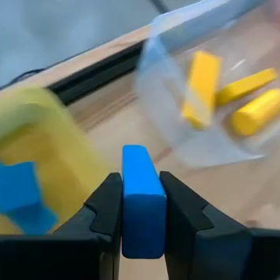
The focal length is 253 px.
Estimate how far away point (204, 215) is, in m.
0.07
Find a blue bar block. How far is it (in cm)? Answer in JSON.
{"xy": [142, 195], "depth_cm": 8.0}
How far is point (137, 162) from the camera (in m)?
0.12
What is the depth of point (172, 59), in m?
0.30
